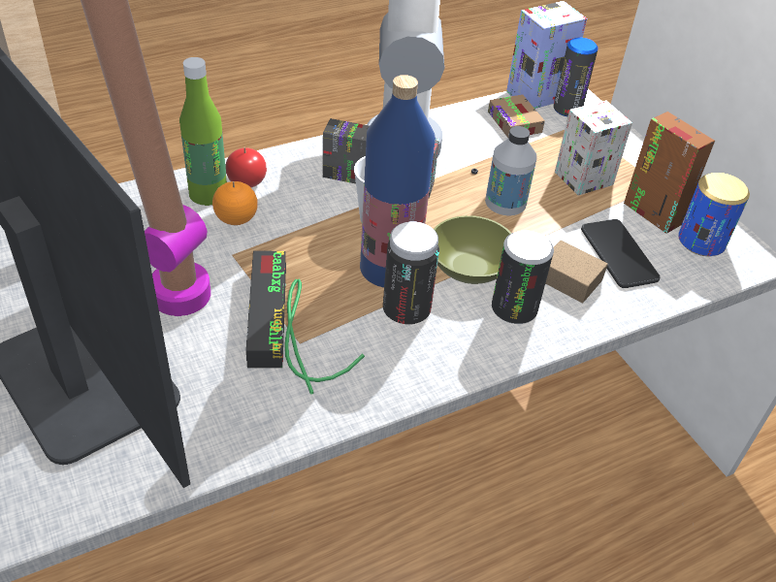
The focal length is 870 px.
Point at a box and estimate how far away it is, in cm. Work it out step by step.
Location: (267, 310)
Opposite edges: (250, 309), (284, 310)
Size in the image = sqrt((284 - 250)^2 + (310 - 309)^2) = 34 px
Physical size: about 4.5 cm
Distance from the camera = focal length * physical size / size in the image = 870 * 4.5 / 34 = 115.1 cm
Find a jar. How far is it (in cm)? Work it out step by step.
Location: (410, 273)
Opposite edges: (407, 323), (415, 222)
Size in the image = sqrt((415 - 407)^2 + (323 - 222)^2) = 101 px
Physical size: about 14.1 cm
Distance from the camera = focal length * physical size / size in the image = 870 * 14.1 / 101 = 121.5 cm
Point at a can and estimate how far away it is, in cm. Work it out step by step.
Location: (575, 75)
Opposite edges: (565, 116), (584, 38)
Size in the image = sqrt((584 - 565)^2 + (116 - 38)^2) = 80 px
Physical size: about 14.0 cm
Distance from the camera = focal length * physical size / size in the image = 870 * 14.0 / 80 = 152.2 cm
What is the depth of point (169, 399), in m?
0.77
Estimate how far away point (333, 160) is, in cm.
139.0
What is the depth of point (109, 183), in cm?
63.3
